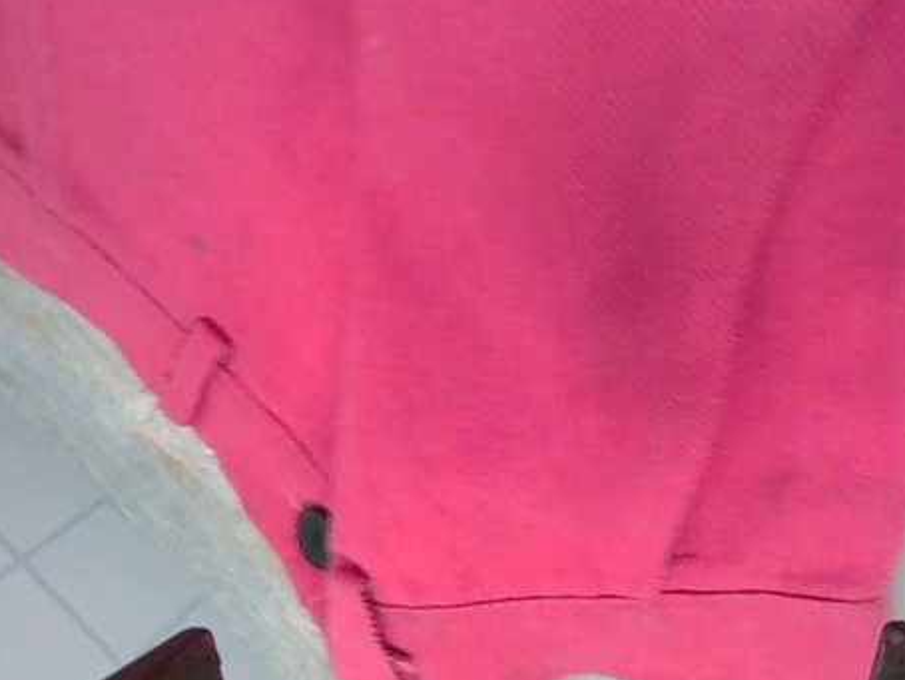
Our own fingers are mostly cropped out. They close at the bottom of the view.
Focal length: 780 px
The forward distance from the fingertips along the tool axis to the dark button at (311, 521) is 13.6 centimetres.
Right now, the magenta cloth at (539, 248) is 7.5 centimetres from the gripper tips.
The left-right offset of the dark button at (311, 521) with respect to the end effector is 7.4 centimetres left.
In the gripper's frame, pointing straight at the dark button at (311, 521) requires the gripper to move down.
